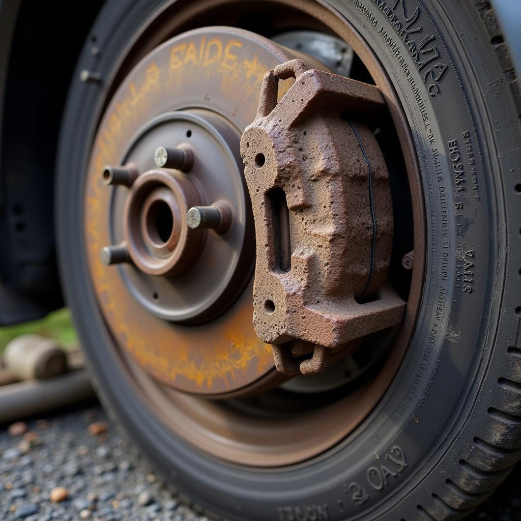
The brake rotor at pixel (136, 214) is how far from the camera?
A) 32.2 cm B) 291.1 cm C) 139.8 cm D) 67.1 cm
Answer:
D)
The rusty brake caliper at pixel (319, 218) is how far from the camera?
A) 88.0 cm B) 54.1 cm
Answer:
B)
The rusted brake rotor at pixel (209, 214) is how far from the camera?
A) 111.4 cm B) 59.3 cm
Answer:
B)
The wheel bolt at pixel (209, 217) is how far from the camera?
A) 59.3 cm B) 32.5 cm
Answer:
A)
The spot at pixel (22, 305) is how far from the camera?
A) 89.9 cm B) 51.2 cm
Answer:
A)
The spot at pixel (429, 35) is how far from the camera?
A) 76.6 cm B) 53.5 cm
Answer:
B)
